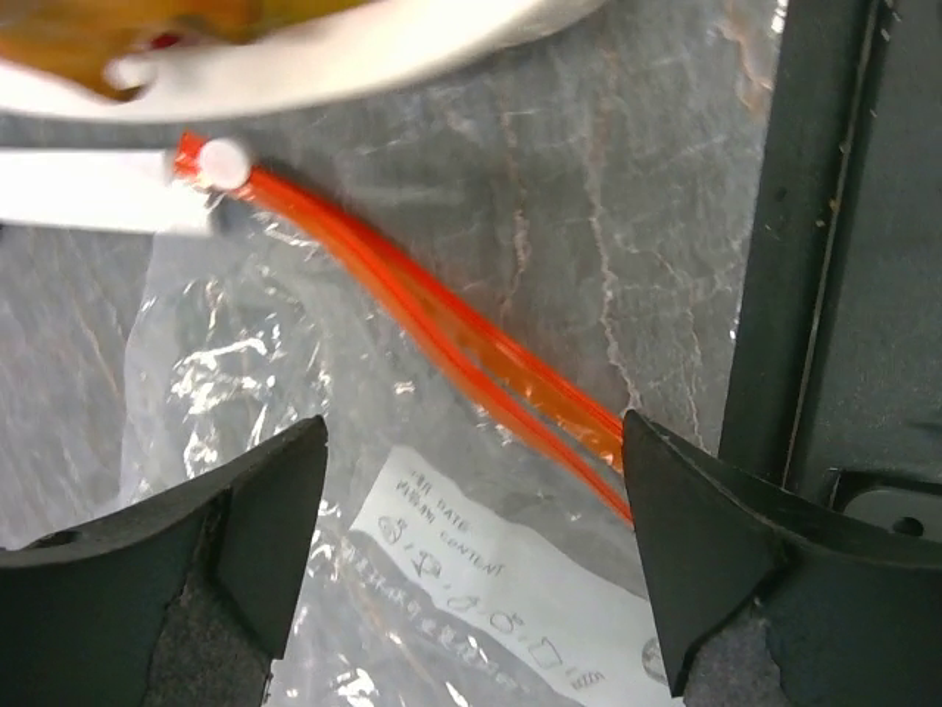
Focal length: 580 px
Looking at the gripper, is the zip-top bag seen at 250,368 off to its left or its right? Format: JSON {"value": "left"}
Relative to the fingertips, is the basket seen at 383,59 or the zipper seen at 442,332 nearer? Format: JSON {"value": "zipper"}
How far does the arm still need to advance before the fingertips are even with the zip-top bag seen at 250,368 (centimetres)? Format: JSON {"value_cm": 6.4}
